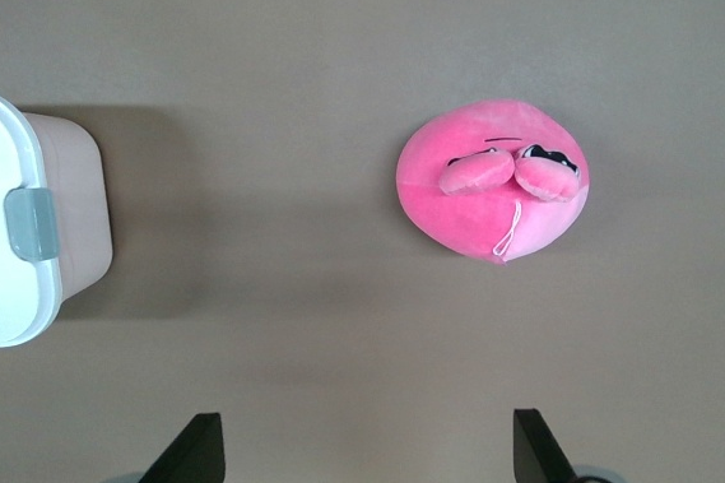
A tray lid slides in from the camera's right side. Which is hidden last: the toy or the lid? Answer: the lid
If a detector's box for the lid landed squarely on the toy, is the box displaced to the left or right of where it belongs? Answer: right
